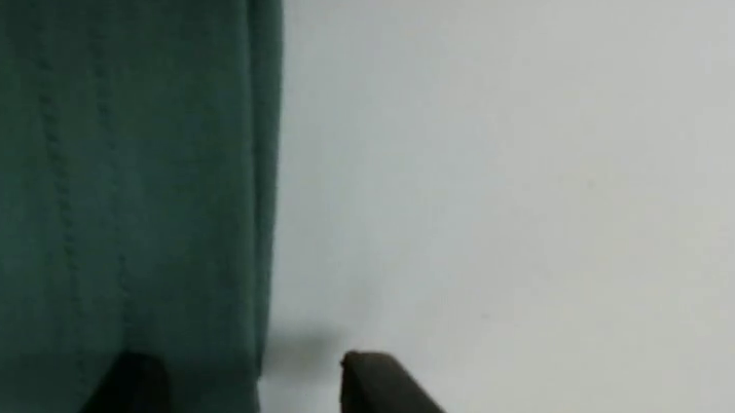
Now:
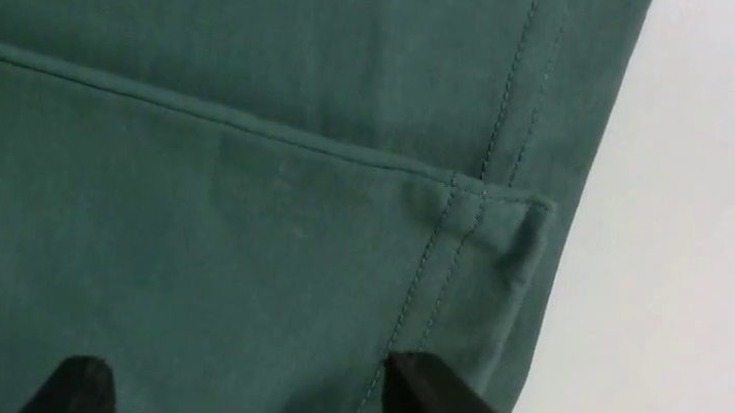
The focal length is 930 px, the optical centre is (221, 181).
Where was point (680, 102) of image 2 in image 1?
out of view
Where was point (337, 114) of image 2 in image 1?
out of view
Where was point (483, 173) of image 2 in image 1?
out of view
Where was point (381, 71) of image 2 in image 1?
out of view
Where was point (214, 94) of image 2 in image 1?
out of view
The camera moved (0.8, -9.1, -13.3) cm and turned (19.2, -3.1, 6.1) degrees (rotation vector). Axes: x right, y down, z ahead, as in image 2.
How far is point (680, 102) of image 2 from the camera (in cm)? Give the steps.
Same point in image 1: out of view, so can't triangulate
Depth ~ 20.6 cm
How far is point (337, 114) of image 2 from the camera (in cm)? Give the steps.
Same point in image 1: out of view, so can't triangulate
Depth ~ 20.5 cm
